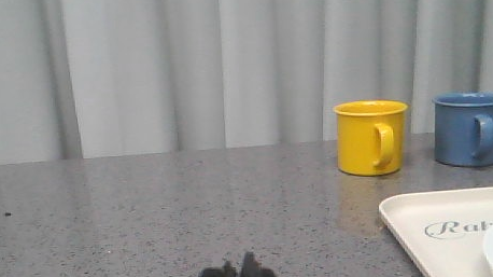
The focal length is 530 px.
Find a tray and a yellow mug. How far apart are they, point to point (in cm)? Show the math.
Tray: at (440, 226), depth ≈ 40.9 cm
Yellow mug: at (369, 124), depth ≈ 53.2 cm
Gap in the image plane ≈ 9.7 cm
Depth gap = 53.2 - 40.9 = 12.3 cm
Straight-line distance = √(gap in the image plane² + depth gap²) = √(9.7² + 12.3²) = 15.7 cm
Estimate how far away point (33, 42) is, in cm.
67.6
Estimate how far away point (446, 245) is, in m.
0.378
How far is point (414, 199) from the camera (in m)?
0.448
